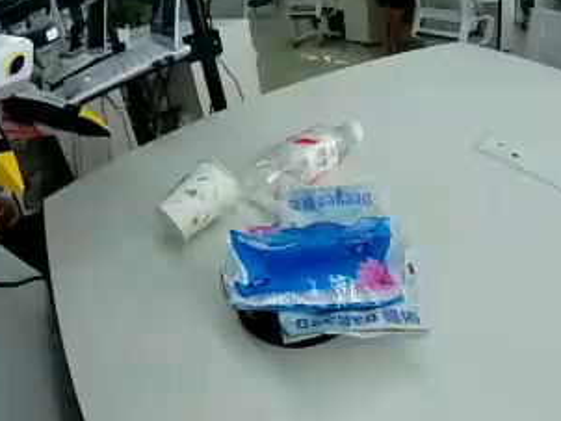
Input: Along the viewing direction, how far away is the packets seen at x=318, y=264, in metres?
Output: 0.303 metres.
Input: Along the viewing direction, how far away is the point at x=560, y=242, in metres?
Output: 0.334 metres.
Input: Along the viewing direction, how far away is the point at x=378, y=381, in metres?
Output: 0.261 metres.
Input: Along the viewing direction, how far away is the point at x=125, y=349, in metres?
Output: 0.327 metres.
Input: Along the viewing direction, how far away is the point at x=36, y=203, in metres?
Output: 1.839 metres.
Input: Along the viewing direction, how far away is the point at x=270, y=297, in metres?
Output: 0.284 metres.
